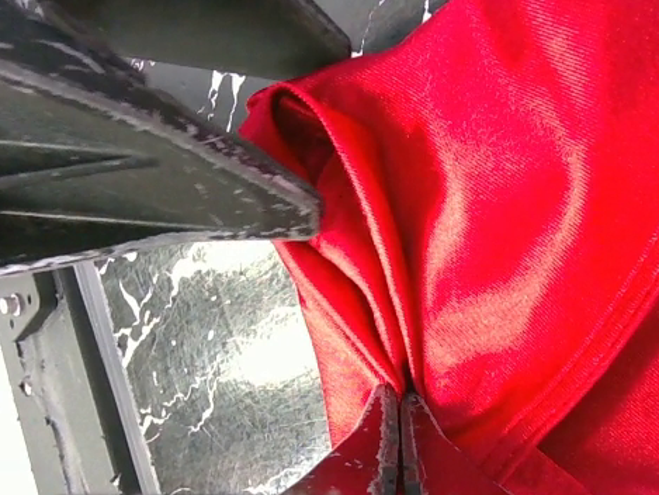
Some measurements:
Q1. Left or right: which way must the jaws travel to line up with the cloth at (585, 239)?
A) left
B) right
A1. B

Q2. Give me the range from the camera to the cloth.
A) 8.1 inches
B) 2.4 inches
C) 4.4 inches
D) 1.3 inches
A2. C

